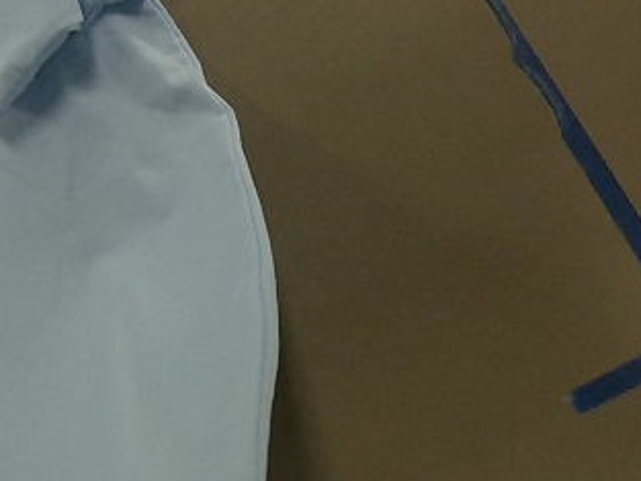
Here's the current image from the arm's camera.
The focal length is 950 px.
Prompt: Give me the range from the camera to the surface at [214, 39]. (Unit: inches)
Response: I'd say 17.6 inches.

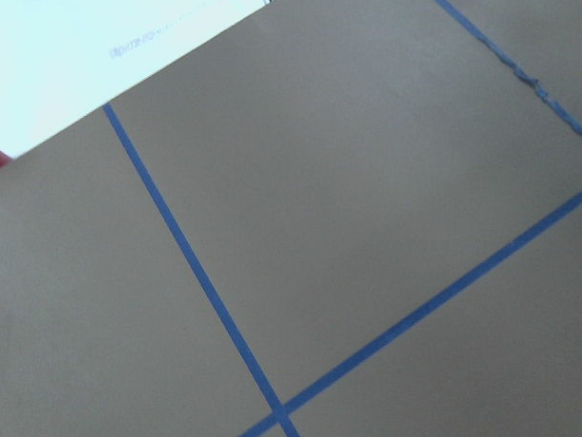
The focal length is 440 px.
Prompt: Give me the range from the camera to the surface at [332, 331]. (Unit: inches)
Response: I'd say 16.8 inches.

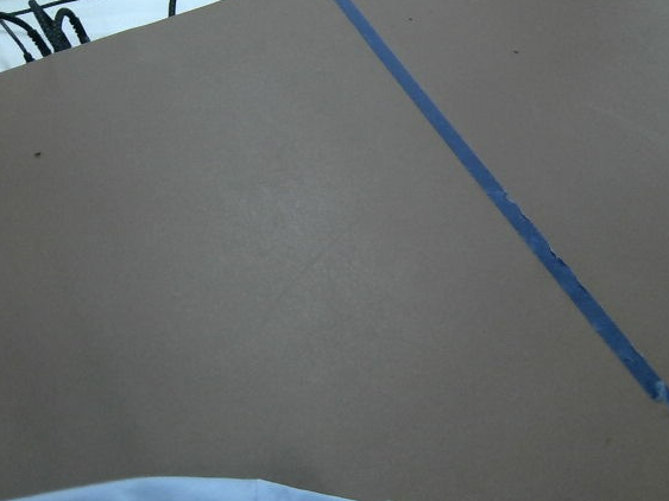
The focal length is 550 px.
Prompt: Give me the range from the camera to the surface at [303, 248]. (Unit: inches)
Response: I'd say 11.1 inches.

